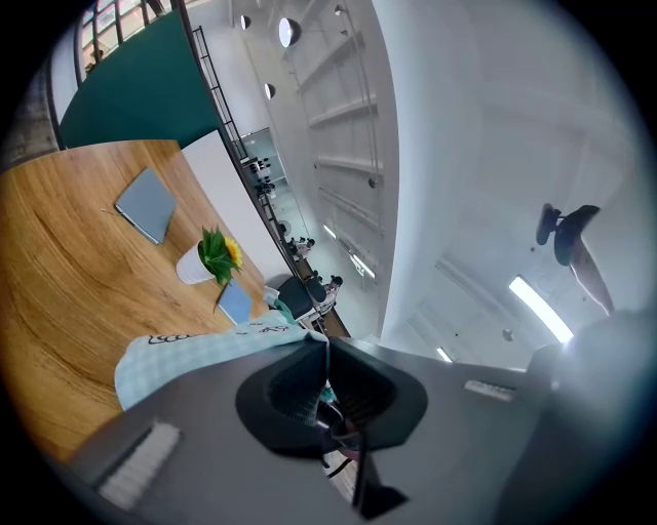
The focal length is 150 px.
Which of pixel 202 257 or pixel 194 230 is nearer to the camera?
pixel 202 257

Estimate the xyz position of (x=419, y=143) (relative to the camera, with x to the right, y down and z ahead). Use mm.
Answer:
(817, -1054, 1066)

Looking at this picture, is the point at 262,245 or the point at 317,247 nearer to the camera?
the point at 262,245

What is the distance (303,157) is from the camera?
4866 millimetres

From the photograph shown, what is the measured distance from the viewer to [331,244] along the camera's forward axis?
5.683 metres

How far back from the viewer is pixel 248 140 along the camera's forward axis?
13.340 ft

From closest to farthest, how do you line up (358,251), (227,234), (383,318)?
1. (227,234)
2. (383,318)
3. (358,251)

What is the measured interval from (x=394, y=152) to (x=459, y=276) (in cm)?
242.0

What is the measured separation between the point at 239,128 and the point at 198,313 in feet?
19.753

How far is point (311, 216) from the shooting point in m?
5.666

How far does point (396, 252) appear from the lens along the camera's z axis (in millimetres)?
1865

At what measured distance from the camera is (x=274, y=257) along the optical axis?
42.56 inches

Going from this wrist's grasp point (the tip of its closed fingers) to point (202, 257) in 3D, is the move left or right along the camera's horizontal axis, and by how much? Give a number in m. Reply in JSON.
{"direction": "left", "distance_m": 0.314}

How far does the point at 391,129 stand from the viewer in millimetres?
978

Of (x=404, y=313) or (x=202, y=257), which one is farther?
(x=404, y=313)

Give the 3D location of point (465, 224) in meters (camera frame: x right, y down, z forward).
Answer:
(2.101, -0.559, 1.874)

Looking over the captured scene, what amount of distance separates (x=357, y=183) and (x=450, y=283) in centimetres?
322.9

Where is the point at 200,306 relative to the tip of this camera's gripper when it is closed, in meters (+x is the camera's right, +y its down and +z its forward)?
(-0.369, 0.077, 0.249)

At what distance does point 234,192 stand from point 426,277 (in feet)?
10.984

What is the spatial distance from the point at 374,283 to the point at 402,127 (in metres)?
4.250

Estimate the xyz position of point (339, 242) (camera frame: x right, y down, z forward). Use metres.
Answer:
(0.412, -0.655, 5.540)

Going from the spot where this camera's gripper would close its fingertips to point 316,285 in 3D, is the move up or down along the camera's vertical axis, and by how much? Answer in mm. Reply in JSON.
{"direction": "down", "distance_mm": 169}

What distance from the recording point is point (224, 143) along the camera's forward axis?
55.6 centimetres

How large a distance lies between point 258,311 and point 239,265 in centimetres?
43.1

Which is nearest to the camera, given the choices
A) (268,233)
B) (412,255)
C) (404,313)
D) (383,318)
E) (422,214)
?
(268,233)

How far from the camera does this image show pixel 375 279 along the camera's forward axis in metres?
4.555

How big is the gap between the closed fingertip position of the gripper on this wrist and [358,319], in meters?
4.873
